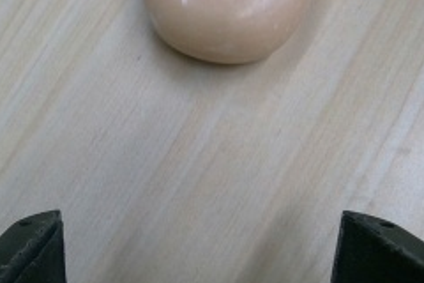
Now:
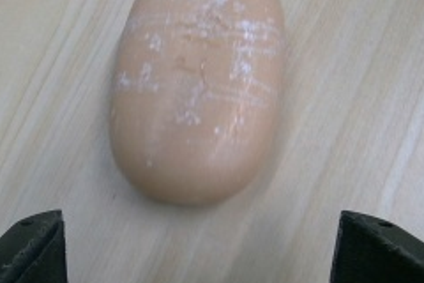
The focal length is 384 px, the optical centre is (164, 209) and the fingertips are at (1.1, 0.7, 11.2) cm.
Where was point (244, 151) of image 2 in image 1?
out of view
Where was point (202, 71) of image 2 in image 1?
out of view
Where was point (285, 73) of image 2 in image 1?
out of view
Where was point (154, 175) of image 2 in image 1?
[188, 15]
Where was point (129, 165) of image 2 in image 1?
[162, 5]
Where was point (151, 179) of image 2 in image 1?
[183, 21]
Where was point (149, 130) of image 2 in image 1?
out of view
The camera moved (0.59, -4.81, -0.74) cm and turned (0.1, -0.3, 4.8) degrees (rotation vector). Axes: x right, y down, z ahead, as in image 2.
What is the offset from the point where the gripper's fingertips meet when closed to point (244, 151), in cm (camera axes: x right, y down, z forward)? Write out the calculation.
Match in image 1: out of view, so can't triangulate
Depth by eye ≈ 12.1 cm
Right of the camera = (x - centre x) * depth / focal length = (244 - 164) * 12.1 / 384 = 2.5 cm
Down from the camera = (y - centre y) * depth / focal length = (151 - 209) * 12.1 / 384 = -1.8 cm
From the fingertips = (right, down, depth) - fingertips = (2.5, -1.8, 12.1) - (1.1, 0.7, 11.2) = (1.4, -2.5, 0.9) cm
Is that point where the fingertips would close? no
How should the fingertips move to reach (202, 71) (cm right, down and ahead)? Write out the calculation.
Match in image 1: out of view, so can't triangulate
Depth by eye ≈ 12.1 cm
Right of the camera = (x - centre x) * depth / focal length = (202 - 164) * 12.1 / 384 = 1.2 cm
Down from the camera = (y - centre y) * depth / focal length = (71 - 209) * 12.1 / 384 = -4.3 cm
From the fingertips = (right, down, depth) - fingertips = (1.2, -4.3, 12.1) - (1.1, 0.7, 11.2) = (0.1, -5.0, 0.9) cm
Is that point where the fingertips would close? no
